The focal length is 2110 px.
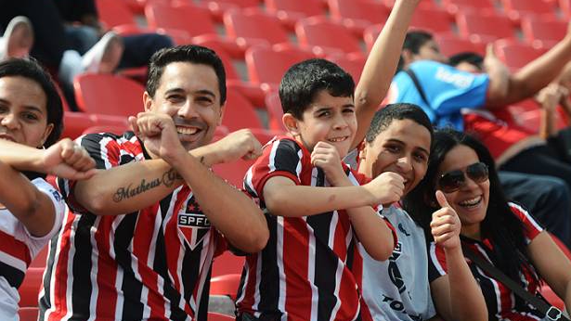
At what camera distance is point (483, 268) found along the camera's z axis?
6.02m

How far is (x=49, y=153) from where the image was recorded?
14.8 ft

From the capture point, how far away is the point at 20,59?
17.1 ft

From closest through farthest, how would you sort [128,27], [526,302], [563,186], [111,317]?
1. [111,317]
2. [526,302]
3. [563,186]
4. [128,27]

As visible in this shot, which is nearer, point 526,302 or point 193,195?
point 193,195

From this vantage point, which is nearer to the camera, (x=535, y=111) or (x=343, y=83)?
(x=343, y=83)

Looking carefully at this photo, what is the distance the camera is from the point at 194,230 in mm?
5084

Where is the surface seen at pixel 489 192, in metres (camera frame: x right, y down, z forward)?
(0.62, 0.10, 6.39)

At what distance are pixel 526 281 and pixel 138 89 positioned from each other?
4335 mm

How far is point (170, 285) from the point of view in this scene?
5.01 meters

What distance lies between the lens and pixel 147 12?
13391 millimetres

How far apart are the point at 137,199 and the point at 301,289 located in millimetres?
624

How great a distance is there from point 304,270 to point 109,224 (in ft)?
1.73

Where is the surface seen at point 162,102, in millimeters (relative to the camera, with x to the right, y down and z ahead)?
(-307, -145, 5283)

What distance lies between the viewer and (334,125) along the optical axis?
18.0 ft

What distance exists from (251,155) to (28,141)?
553 mm

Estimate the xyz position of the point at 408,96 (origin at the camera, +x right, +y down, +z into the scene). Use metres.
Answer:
(0.51, -0.26, 8.75)

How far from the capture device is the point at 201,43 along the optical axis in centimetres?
1188

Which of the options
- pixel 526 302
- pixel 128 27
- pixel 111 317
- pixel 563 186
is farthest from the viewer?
pixel 128 27

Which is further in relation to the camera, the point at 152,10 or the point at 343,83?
the point at 152,10

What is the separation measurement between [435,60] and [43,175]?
429cm

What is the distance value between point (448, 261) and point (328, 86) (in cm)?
55

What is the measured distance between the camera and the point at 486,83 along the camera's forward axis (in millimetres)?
8813
